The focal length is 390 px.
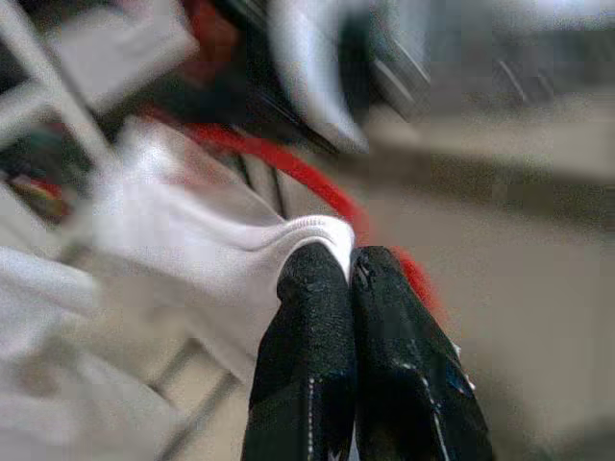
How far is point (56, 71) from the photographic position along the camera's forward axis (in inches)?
40.03

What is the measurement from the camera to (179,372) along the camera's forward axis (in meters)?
0.924

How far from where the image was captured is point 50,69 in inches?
39.51

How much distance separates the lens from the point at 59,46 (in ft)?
3.335

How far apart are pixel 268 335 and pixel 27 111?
46.71 inches

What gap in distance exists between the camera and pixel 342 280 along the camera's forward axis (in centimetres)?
7.5

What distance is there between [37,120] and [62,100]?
0.086 metres

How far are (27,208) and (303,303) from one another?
1248 mm

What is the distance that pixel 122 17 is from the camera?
1131mm

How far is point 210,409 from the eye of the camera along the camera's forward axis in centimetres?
86.1

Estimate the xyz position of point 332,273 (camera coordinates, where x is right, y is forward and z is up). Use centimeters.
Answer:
(0.5, 7.7, -0.8)

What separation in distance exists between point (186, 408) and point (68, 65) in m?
0.933

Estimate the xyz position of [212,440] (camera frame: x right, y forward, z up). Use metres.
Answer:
(-0.204, 0.830, -0.435)

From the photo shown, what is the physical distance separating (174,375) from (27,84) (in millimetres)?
805

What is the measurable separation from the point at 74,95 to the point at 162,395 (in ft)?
2.722

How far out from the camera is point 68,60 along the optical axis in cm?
103.3

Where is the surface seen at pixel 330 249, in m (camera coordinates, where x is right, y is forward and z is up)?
(0.005, 0.087, -0.003)

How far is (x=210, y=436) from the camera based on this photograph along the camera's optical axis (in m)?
0.835
